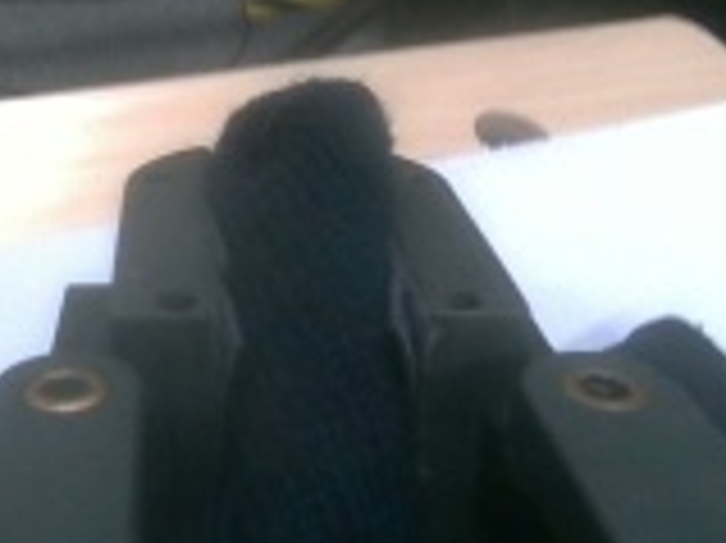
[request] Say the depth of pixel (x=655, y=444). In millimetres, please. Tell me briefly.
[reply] From where the picture was taken, pixel (x=655, y=444) is about 71 mm away.
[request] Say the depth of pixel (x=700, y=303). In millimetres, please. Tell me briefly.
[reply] From where the picture was taken, pixel (x=700, y=303) is about 484 mm away.
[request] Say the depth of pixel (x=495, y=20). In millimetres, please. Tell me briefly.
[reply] From where the picture was taken, pixel (x=495, y=20) is about 1698 mm away.
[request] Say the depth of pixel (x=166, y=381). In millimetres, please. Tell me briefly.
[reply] From where the picture was taken, pixel (x=166, y=381) is about 80 mm away.
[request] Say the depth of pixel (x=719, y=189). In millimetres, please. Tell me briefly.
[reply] From where the picture was taken, pixel (x=719, y=189) is about 558 mm away.
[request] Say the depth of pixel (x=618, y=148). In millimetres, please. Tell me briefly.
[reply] From where the picture was taken, pixel (x=618, y=148) is about 553 mm away.
